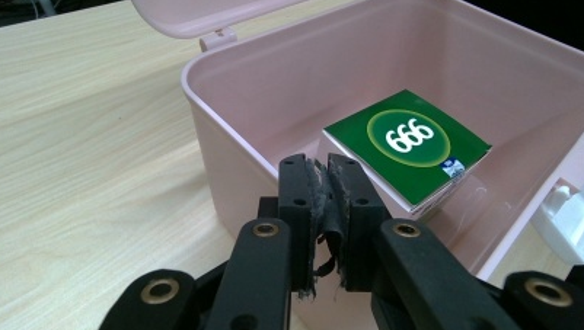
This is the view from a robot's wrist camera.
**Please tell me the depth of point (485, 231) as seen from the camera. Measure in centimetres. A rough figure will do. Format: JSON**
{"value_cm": 25}

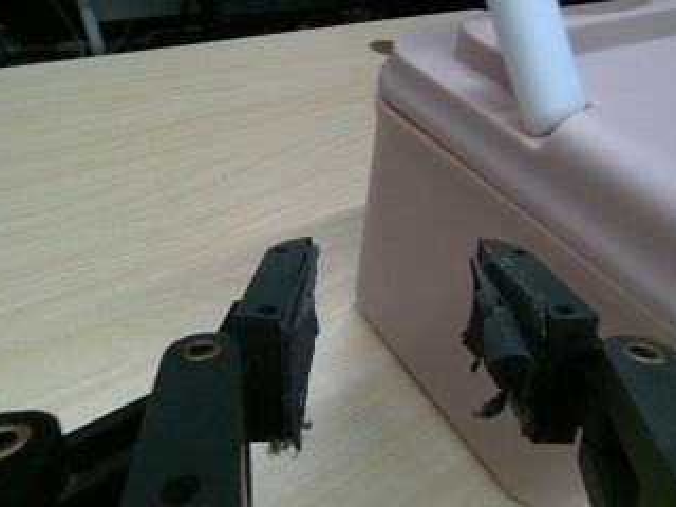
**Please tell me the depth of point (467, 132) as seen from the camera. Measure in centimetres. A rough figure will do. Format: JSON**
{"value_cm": 14}

